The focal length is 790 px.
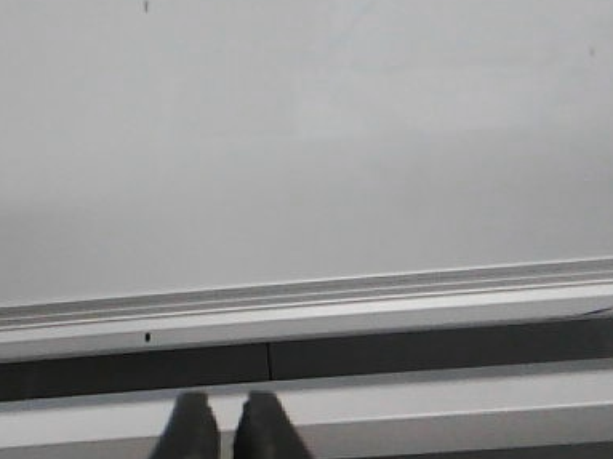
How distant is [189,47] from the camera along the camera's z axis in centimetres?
17.4

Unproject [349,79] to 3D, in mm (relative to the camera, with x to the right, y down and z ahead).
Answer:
(10, -34, 183)

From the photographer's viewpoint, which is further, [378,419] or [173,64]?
[378,419]

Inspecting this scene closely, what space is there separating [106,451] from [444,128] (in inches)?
5.84

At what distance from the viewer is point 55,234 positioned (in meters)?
0.200

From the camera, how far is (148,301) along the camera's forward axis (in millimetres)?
217

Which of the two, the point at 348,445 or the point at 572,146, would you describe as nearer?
the point at 572,146

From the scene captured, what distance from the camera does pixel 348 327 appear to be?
22.8 cm

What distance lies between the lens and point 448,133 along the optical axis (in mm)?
194

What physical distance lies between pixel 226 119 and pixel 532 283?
9.8 cm

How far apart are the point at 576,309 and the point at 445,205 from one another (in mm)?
55

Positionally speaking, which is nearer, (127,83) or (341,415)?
(127,83)

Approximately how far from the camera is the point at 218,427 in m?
0.098

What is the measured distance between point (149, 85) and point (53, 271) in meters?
0.062

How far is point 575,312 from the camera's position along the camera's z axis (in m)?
0.232

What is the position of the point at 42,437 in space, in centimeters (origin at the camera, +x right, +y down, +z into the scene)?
(-8.5, 6.7, 24.9)

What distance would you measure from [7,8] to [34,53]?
0.036 feet

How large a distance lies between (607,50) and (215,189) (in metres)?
0.095

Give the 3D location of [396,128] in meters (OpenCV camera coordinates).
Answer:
(0.021, -0.024, 0.191)

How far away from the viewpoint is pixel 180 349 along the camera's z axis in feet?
0.748

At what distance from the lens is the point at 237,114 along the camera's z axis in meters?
0.185
